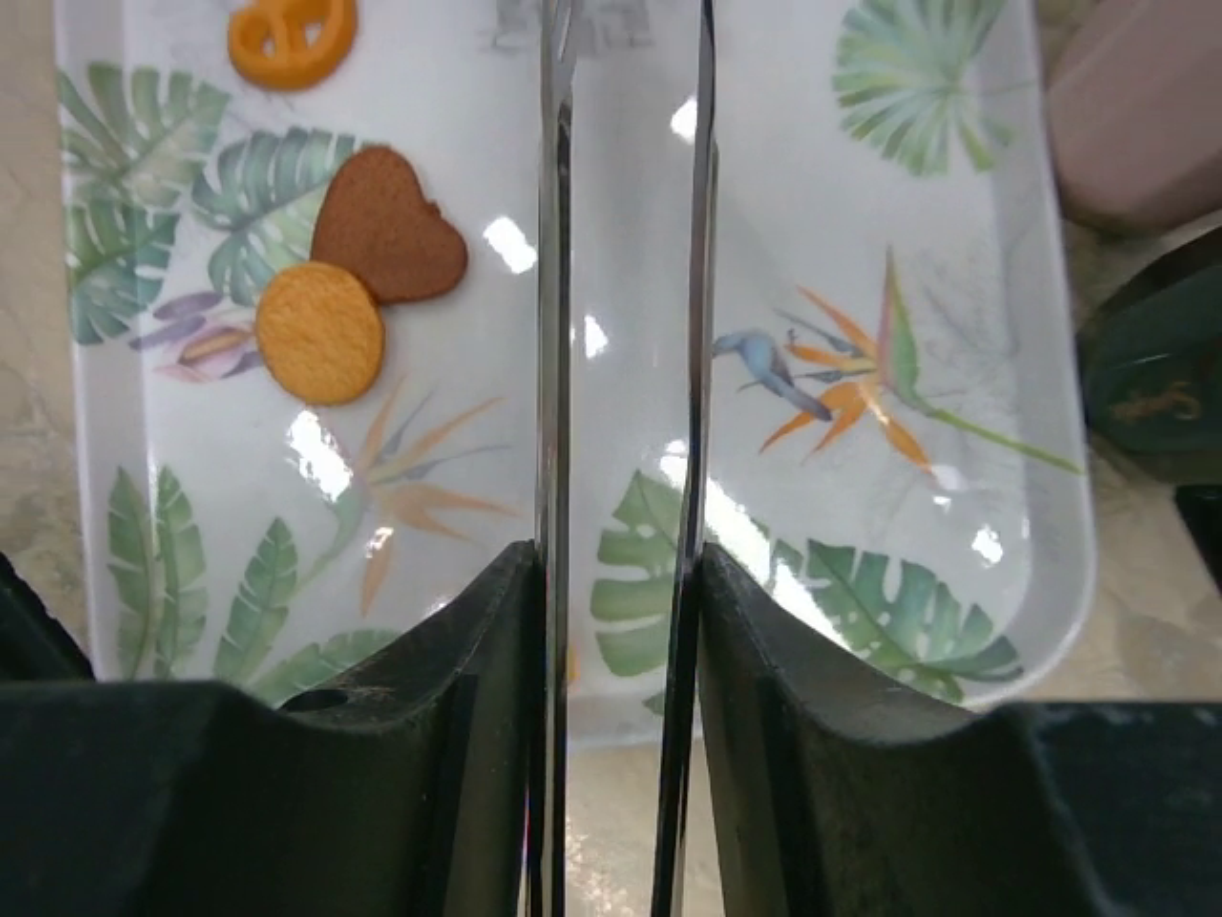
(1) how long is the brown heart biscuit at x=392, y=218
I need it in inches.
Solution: 1.9
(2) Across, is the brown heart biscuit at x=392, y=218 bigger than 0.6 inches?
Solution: Yes.
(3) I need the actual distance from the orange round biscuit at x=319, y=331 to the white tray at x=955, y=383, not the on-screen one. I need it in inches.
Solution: 8.0
